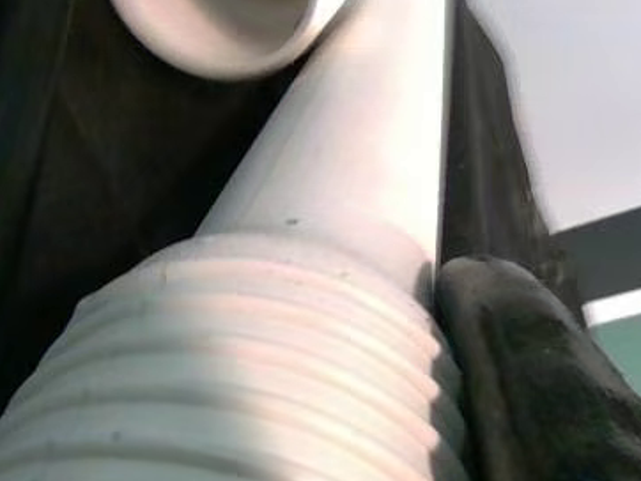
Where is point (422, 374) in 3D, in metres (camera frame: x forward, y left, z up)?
(0.072, -0.010, -0.013)

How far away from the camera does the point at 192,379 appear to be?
0.065 metres

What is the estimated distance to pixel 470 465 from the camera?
6.8 cm

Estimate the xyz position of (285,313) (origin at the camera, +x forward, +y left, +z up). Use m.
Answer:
(0.069, 0.003, -0.007)

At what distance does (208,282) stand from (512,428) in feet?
0.104

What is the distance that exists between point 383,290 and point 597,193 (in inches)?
20.73

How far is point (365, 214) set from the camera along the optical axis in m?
0.096

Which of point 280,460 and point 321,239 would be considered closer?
point 280,460

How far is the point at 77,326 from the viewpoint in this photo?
73 mm

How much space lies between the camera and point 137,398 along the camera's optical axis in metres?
0.065

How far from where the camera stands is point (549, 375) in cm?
6.6

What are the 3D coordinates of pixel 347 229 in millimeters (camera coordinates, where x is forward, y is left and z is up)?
(91, -4, 2)

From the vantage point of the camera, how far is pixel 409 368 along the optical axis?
0.232 feet

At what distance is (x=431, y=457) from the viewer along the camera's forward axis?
66 mm

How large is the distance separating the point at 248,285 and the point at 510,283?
0.029 metres

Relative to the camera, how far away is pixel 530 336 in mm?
71

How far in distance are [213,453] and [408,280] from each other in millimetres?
38

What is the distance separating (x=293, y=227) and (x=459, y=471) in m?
0.036
